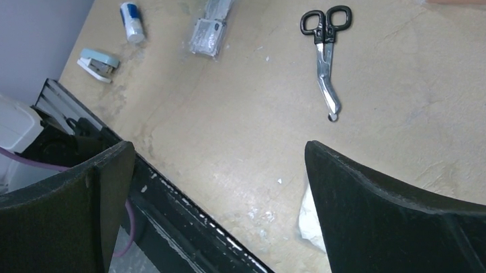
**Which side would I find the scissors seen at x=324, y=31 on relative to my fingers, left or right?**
right

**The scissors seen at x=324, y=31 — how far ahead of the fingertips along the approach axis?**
22.8 centimetres

